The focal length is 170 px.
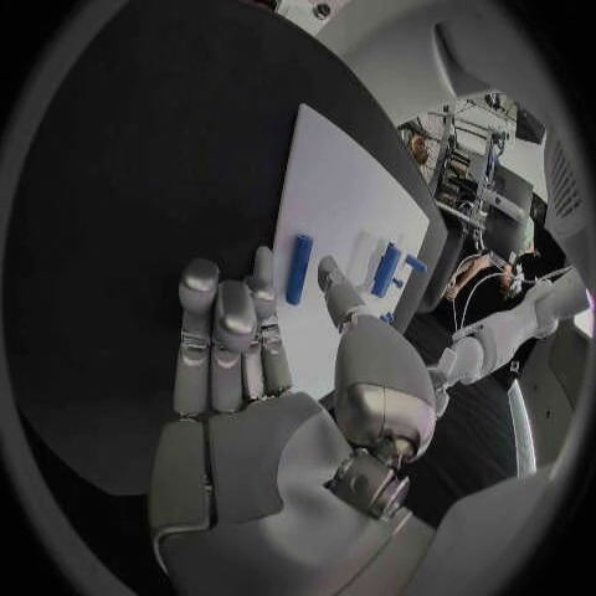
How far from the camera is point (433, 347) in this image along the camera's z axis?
5.363 feet

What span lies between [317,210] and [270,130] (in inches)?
2.58

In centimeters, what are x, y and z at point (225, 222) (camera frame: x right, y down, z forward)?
(-4.7, -4.1, 10.7)

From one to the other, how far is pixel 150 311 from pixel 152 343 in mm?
28

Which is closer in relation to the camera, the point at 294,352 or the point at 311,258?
the point at 311,258

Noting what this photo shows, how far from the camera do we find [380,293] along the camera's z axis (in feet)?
0.71

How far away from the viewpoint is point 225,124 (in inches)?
3.02

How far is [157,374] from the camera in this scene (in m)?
0.12

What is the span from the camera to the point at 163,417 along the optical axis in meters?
0.15

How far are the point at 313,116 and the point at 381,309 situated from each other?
319 mm

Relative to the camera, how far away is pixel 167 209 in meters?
0.08

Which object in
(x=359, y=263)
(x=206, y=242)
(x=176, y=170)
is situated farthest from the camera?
(x=359, y=263)

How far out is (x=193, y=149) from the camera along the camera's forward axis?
7.5cm

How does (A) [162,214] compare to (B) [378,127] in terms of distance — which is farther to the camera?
(B) [378,127]

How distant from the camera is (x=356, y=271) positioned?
0.21 meters

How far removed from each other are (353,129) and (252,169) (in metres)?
0.10

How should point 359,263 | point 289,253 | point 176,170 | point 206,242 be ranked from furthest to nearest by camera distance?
point 359,263 > point 289,253 > point 206,242 > point 176,170

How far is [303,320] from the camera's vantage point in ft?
0.64

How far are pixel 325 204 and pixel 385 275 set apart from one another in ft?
0.41

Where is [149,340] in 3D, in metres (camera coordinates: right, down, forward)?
(-0.122, 0.030, 0.109)

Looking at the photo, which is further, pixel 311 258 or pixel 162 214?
pixel 311 258

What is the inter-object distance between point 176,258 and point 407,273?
43.8 cm

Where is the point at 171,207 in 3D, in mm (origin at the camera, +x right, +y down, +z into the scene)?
(-76, -45, 83)
